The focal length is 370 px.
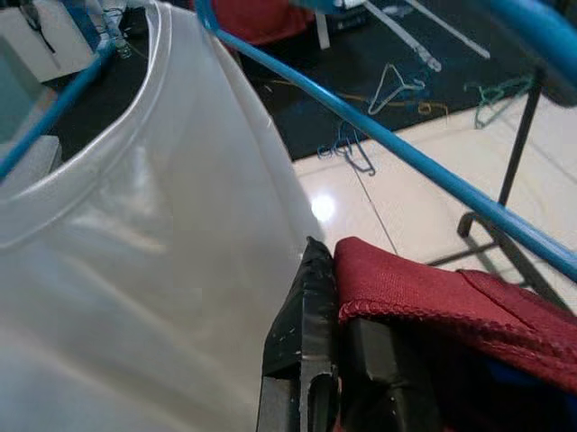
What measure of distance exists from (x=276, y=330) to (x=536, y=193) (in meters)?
1.111

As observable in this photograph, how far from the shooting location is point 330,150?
123.0 cm

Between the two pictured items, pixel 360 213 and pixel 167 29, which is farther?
pixel 360 213

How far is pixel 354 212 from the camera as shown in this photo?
104.5 centimetres

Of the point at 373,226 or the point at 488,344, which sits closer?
the point at 488,344

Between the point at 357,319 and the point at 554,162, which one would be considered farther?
the point at 554,162

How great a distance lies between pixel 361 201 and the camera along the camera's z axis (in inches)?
42.12

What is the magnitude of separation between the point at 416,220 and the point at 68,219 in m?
0.923

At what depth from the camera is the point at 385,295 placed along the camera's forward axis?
0.222 ft

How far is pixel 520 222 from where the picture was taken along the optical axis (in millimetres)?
123

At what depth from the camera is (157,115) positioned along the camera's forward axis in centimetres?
23.8

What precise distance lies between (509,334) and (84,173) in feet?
0.604

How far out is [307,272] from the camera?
8.1 cm

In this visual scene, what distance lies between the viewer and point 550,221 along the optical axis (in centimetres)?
90.3

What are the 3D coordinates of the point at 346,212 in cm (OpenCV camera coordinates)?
(15.8, -0.6, 105.1)

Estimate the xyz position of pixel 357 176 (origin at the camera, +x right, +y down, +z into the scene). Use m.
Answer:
(0.205, -0.118, 1.134)

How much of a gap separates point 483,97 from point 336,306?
140.7 centimetres

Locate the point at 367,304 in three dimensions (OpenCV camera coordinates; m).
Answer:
(0.014, 0.016, 0.065)

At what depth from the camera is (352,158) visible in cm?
118.8

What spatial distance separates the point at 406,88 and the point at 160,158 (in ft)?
4.310

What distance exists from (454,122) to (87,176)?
1238mm

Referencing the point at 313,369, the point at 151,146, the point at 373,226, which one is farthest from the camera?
the point at 373,226

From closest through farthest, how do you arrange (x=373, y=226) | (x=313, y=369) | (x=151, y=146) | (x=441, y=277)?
(x=313, y=369), (x=441, y=277), (x=151, y=146), (x=373, y=226)
